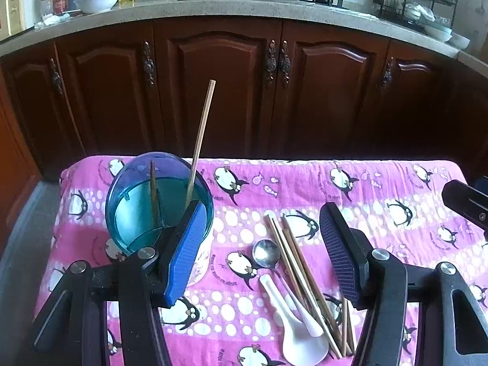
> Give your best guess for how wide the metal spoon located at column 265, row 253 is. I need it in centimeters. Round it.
It's about 4 cm across.
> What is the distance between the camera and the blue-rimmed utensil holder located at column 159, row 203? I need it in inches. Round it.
It's about 11 in away.
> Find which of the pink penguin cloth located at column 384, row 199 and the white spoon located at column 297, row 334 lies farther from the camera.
The pink penguin cloth is further.
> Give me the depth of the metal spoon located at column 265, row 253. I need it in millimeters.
The camera is 324 mm from the metal spoon located at column 265, row 253.
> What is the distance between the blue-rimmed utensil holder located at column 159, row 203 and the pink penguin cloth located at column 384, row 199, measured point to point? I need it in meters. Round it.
About 0.37 m apart.
